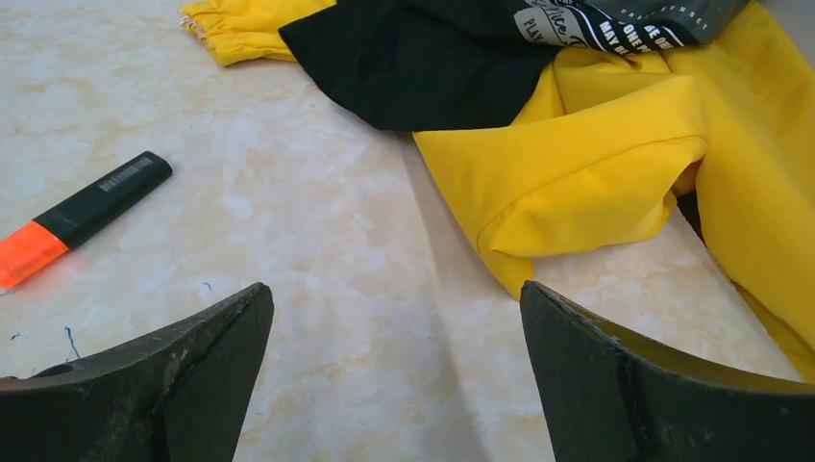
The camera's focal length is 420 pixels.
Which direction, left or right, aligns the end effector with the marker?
left

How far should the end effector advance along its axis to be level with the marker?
2.5 inches

